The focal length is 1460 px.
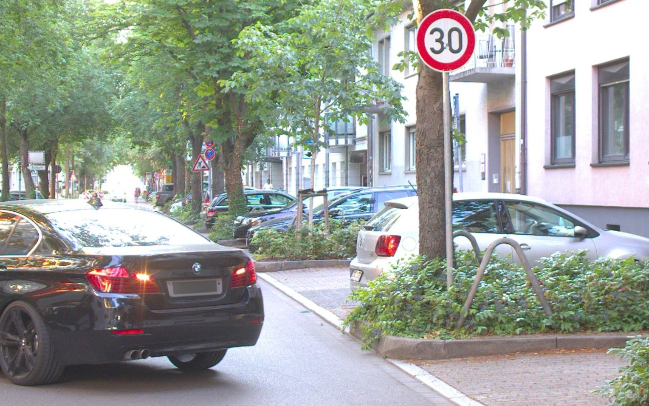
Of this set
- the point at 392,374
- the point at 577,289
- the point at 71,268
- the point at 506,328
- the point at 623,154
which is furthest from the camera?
the point at 623,154

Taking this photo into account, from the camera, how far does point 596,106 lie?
28.8 meters

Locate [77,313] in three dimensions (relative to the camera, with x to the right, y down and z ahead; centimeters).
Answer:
(-184, 81, 1082)

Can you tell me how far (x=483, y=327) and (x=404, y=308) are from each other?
33.7 inches

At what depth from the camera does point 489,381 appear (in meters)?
11.8

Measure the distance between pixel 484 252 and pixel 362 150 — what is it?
1689 inches

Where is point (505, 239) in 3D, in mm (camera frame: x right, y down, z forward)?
(2058, 409, 16621)

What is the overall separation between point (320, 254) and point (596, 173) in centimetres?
570

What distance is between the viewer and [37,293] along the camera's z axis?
1113 cm

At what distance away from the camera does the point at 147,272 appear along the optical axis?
10829mm

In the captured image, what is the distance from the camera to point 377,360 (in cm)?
1352

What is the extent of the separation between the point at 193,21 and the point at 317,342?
26.0 m

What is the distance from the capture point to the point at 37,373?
36.7 ft

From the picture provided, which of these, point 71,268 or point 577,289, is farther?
point 577,289

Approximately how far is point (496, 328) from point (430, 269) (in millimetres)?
1228

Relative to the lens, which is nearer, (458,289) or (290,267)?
(458,289)

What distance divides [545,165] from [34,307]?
22.5 meters

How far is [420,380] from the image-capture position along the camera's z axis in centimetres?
1207

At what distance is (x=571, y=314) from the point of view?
44.9 feet

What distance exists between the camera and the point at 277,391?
1120 cm

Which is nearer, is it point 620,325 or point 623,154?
point 620,325

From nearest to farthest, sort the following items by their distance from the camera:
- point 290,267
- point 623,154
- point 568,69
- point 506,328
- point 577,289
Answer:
point 506,328, point 577,289, point 290,267, point 623,154, point 568,69

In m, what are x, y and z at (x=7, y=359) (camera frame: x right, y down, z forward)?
(-2.48, 1.22, 11.35)
